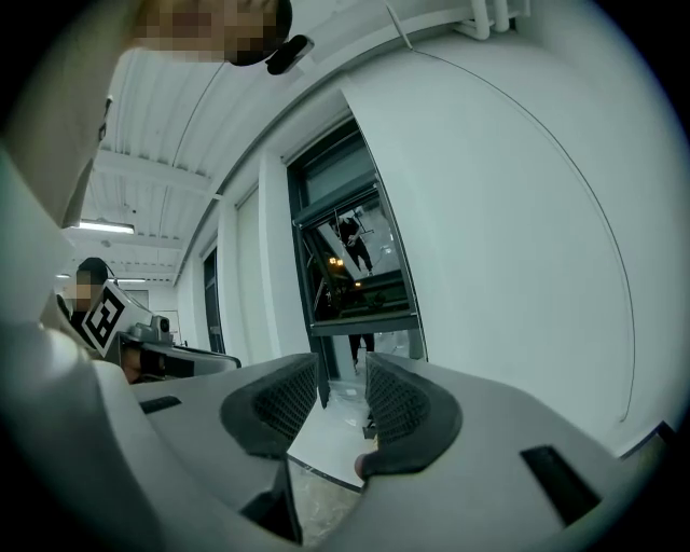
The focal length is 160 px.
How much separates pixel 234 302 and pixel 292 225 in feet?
3.365

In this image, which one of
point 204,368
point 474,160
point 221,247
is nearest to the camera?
point 204,368

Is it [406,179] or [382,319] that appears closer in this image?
[406,179]

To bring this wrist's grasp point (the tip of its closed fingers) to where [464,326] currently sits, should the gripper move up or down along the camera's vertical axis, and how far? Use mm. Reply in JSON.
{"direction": "down", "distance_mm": 108}

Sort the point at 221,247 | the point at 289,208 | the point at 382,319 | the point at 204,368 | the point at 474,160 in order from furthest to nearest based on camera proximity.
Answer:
the point at 221,247 > the point at 289,208 > the point at 382,319 > the point at 474,160 > the point at 204,368

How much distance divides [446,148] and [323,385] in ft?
4.971

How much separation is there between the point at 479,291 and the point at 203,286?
3.822m

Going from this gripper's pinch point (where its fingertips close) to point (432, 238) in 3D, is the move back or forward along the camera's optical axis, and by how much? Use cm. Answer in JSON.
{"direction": "forward", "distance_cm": 38.6}

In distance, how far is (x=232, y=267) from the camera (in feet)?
5.158

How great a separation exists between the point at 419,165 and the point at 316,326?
3.500 ft

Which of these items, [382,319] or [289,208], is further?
[289,208]

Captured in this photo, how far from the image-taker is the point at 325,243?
1.390m

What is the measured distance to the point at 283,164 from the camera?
4.247ft

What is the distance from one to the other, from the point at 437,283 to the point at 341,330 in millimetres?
675

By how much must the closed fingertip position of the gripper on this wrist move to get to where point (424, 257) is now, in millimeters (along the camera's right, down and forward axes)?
(277, -110, 401)

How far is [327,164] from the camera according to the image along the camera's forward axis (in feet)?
4.539

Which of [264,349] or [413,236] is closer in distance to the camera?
[413,236]

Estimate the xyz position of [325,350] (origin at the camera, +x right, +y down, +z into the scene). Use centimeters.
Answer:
(-13.5, 57.9, 116.1)

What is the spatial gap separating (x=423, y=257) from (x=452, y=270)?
0.102 metres

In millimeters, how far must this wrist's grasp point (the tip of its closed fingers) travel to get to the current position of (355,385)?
1138

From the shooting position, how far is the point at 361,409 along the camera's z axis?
2.816 feet

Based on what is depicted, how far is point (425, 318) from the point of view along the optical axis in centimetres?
49.5

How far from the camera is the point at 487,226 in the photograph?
0.398 m

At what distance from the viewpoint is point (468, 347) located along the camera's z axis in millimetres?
412

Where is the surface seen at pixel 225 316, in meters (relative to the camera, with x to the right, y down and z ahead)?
(-1.168, 0.421, 1.401)

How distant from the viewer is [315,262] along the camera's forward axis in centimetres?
131.9

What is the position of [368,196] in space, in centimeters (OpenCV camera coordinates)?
(15.8, -48.7, 95.9)
